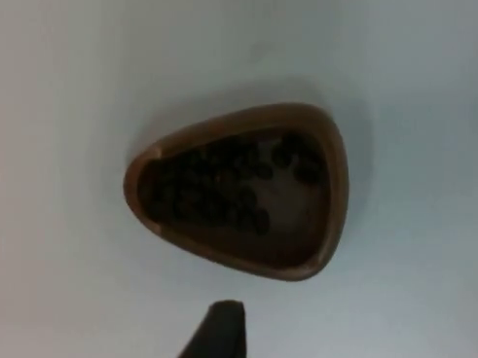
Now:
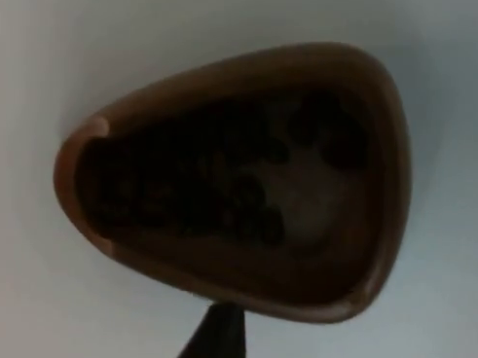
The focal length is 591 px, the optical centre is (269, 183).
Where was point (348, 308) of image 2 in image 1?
[308, 270]
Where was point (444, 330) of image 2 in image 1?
[376, 294]
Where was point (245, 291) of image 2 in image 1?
[243, 259]
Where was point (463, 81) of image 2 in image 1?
[384, 129]
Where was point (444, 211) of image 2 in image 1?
[374, 213]
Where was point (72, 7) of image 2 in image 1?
[139, 79]
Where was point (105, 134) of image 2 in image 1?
[158, 157]
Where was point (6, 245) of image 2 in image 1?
[87, 231]
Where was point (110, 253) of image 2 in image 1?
[158, 233]
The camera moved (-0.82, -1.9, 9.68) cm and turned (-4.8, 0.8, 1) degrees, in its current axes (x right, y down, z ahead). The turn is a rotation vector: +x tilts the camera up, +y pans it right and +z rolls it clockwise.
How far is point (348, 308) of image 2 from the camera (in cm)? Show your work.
Match in image 1: (308, 270)
Lens distortion: small
Corrected for the turn = (308, 270) rotated by (4.8, -0.8, -1) degrees = (300, 219)
Parallax in y = 219 - 308 = -89 px
Pixels from centre = 219 - 183 = 36 px
Depth = (focal length * move down - pixels from centre * move ahead) / parallax = (591 * (-1.9) - 36 * 9.68) / (-89) = (-1122.9 - 348.48) / (-89) = -1471.38 / (-89) = 16.5 cm
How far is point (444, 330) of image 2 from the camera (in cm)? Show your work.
Match in image 1: (376, 294)
Lens distortion: small
Corrected for the turn = (376, 294) rotated by (4.8, -0.8, -1) degrees = (368, 241)
Parallax in y = 241 - 330 = -89 px
Pixels from centre = 241 - 183 = 58 px
Depth = (focal length * move down - pixels from centre * move ahead) / parallax = (591 * (-1.9) - 58 * 9.68) / (-89) = (-1122.9 - 561.44) / (-89) = -1684.34 / (-89) = 18.9 cm
